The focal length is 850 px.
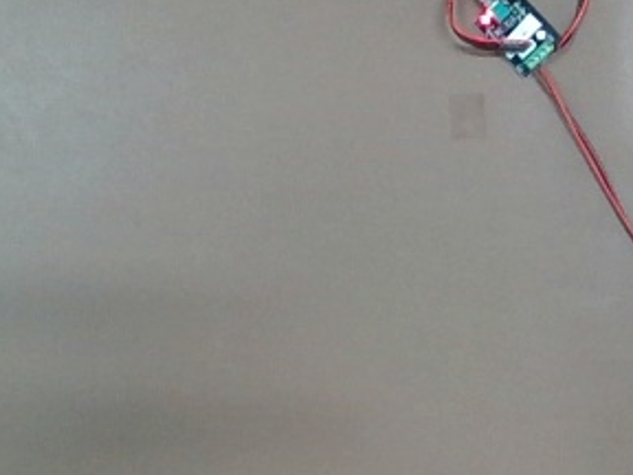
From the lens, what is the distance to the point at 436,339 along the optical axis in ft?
1.90

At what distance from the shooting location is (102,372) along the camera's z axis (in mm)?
610

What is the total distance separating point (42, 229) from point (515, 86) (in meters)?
0.34

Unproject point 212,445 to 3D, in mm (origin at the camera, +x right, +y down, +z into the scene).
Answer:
(-72, 146, 604)

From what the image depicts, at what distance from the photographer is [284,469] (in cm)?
59.9

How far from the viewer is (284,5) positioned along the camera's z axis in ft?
1.89

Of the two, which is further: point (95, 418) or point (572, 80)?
point (95, 418)

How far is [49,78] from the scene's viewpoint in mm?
600

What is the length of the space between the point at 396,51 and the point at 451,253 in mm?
139

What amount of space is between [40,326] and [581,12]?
1.393 ft

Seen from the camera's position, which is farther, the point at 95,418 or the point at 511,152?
the point at 95,418

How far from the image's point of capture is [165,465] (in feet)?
2.00

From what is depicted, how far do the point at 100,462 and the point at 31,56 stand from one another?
283 mm

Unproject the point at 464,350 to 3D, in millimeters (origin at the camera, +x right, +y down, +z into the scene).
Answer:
(103, 78, 576)

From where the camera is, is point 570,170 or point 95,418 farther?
point 95,418

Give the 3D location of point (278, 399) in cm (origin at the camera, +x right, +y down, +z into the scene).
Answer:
(-2.5, 11.3, 59.6)

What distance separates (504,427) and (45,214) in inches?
13.69

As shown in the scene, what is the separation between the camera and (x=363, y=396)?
0.59 m

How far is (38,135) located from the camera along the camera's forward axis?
60.4 cm

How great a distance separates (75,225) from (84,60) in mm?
111

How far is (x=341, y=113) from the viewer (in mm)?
576
